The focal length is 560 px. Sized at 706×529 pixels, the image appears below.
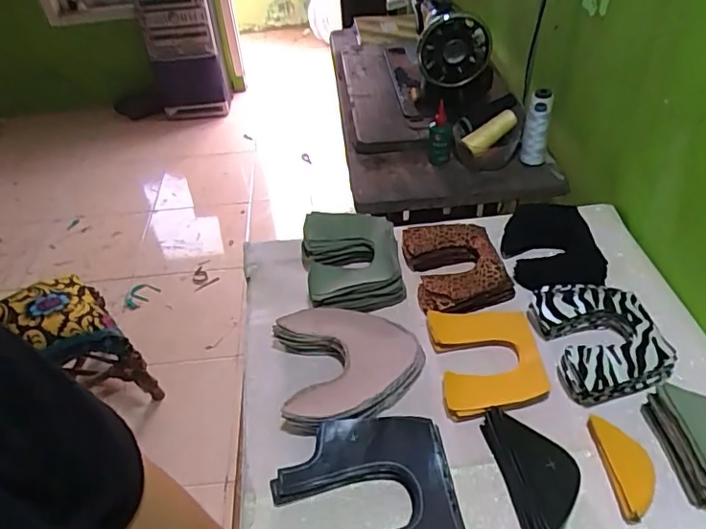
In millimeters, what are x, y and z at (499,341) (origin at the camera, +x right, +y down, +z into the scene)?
(191, 101, 734)

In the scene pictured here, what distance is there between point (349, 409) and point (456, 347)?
0.606 feet

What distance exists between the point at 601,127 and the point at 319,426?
2.560ft

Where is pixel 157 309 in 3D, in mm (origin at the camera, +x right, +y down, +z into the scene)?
(-679, 155, 1959)

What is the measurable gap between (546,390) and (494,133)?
55.5 centimetres

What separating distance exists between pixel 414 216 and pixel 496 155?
0.649 feet

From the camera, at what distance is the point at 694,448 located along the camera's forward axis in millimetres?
561

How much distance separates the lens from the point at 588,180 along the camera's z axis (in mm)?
1034

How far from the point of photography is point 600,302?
73.2 centimetres

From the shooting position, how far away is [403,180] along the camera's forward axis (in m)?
1.113

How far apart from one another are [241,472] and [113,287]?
1609mm

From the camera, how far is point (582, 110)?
1.111 meters

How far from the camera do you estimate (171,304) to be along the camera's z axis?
1965mm

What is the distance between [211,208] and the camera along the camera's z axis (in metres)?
2.552

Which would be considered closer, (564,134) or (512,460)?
(512,460)

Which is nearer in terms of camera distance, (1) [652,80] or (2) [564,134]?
(1) [652,80]

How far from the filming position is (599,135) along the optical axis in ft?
3.417

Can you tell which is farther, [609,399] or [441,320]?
[441,320]

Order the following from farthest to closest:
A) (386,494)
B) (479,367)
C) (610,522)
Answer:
(479,367)
(386,494)
(610,522)

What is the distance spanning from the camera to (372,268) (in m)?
0.799

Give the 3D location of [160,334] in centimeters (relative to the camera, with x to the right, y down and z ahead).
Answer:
(-63.4, 23.3, 185.7)

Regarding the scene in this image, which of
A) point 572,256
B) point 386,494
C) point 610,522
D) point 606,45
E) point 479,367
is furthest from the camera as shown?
point 606,45

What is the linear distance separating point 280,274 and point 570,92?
713 millimetres
